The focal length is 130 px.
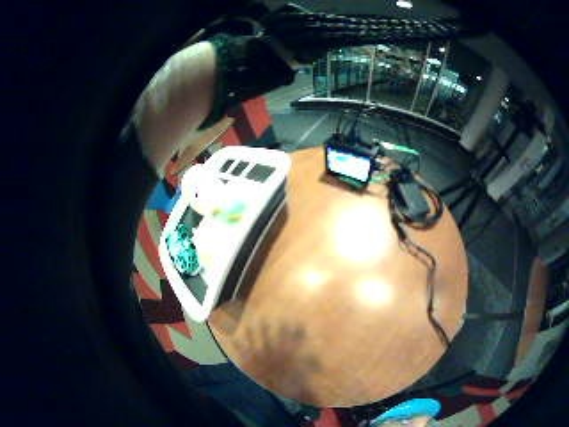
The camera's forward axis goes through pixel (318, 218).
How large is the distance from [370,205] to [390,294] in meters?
0.20

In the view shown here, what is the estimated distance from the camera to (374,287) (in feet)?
0.77

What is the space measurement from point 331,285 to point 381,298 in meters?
0.10

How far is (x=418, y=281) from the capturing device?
8.86 inches

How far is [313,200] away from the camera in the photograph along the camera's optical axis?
13.28 inches

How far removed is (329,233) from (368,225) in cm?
9.2

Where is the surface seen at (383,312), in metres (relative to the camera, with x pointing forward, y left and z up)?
(0.208, -0.125, -0.182)

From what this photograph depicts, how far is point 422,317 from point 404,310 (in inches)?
2.06

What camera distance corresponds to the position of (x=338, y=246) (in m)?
0.28

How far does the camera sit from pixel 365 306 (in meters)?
0.22

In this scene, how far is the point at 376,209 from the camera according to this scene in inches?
12.19

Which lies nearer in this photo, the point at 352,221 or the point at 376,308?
the point at 376,308

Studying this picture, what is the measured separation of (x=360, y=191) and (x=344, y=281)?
0.22m

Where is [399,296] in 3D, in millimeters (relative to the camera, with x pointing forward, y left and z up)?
(219, -163, -158)

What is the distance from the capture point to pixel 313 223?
31.0 cm

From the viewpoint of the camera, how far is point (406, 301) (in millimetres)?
212

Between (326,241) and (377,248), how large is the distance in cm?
11.3

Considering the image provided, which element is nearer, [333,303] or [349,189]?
[333,303]

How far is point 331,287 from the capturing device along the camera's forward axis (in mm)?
242

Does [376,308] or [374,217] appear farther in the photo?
[374,217]

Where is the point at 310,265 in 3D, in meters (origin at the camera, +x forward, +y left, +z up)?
(0.268, 0.016, -0.098)
